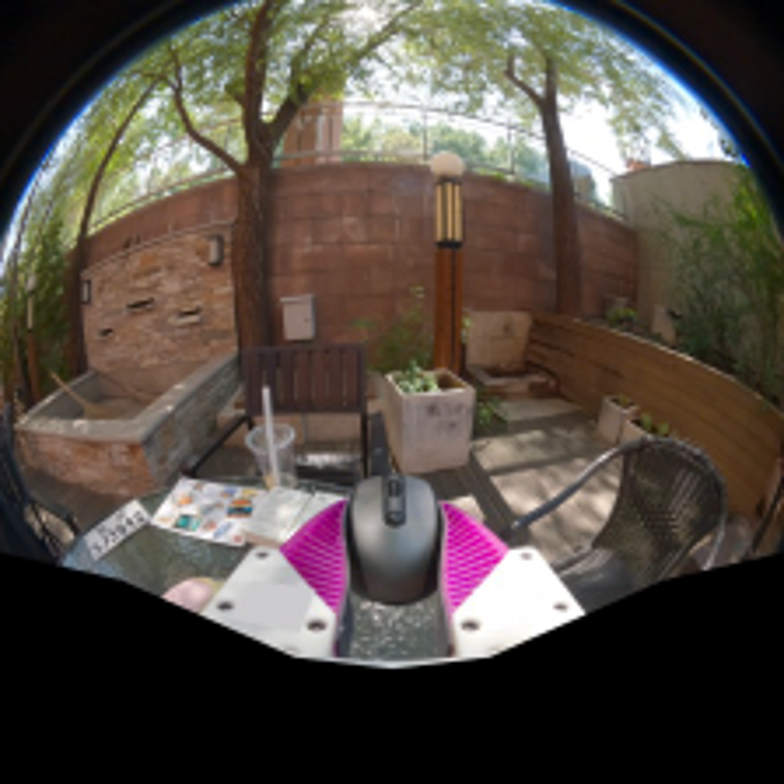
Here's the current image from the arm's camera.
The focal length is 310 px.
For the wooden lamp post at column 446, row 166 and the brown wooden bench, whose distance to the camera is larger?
The wooden lamp post is deeper.
